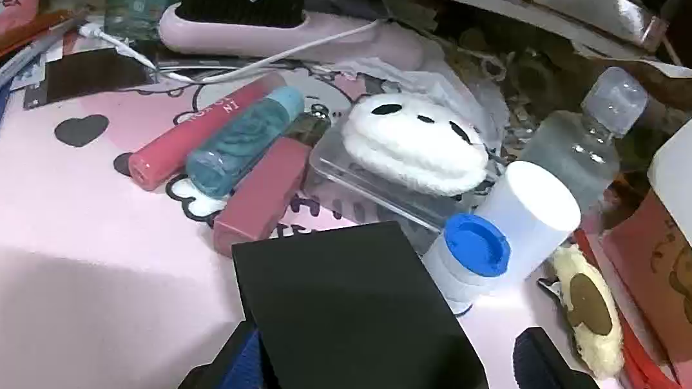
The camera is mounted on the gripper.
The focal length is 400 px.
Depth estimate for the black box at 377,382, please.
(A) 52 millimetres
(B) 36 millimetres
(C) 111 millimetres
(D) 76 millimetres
(C)
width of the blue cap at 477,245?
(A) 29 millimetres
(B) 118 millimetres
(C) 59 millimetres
(A)
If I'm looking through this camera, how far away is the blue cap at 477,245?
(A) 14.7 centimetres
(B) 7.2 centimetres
(A)
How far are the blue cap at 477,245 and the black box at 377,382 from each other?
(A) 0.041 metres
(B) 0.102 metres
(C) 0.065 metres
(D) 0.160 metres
(C)
